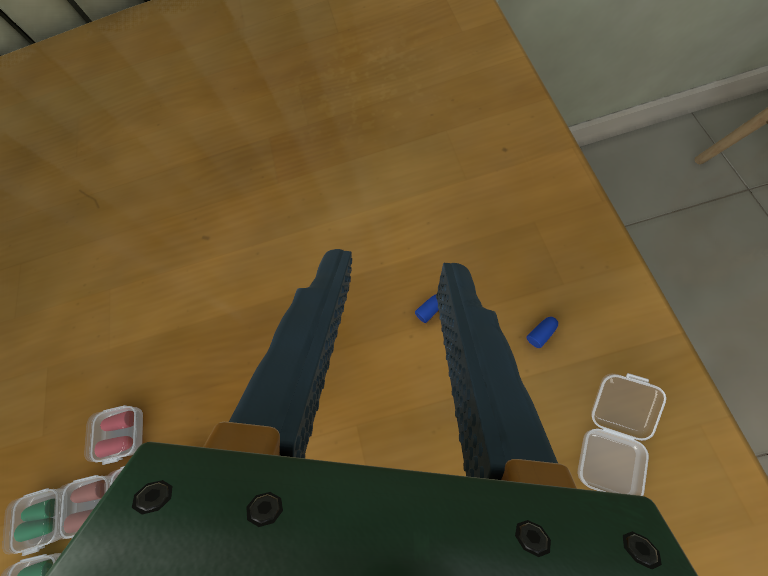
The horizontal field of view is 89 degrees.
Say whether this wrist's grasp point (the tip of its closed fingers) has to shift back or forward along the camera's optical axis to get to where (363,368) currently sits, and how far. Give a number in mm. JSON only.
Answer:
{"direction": "forward", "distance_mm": 121}

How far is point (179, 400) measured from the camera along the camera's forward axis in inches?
11.87

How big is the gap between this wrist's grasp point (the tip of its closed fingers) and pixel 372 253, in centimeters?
15.5

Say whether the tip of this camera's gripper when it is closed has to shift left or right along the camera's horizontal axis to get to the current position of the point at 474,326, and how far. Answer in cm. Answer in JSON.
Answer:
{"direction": "right", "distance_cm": 2.3}

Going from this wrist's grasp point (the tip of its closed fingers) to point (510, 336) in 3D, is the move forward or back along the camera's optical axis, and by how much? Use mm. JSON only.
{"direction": "forward", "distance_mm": 113}

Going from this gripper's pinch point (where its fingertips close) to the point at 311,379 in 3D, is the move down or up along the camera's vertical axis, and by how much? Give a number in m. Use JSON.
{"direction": "down", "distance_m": 0.028}

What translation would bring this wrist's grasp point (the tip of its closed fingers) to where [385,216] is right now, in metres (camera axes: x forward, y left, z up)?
(0.163, 0.004, 0.055)

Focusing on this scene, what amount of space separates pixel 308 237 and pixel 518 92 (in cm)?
23.2

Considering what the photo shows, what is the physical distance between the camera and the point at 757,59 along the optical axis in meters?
1.041

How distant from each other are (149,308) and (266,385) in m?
0.302

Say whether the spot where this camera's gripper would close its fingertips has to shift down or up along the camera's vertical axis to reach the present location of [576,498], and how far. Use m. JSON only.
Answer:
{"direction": "down", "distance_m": 0.038}

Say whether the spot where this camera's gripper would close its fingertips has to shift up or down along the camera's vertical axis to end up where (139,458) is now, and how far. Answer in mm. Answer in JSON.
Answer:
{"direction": "down", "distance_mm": 31}

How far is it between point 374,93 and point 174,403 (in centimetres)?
32.8

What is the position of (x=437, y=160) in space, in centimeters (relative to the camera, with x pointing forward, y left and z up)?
(34.3, -4.7, 11.2)

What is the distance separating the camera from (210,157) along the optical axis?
38.3 centimetres

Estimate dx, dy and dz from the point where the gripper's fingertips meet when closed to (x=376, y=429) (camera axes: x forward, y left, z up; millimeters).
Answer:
(105, 10, -105)

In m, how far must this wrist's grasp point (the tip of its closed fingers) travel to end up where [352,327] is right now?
0.141

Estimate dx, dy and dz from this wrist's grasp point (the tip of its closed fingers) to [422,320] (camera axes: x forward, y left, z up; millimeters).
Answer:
(122, -24, -30)

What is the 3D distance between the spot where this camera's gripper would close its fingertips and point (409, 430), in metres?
0.146

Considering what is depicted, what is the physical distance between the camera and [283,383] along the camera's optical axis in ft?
0.290
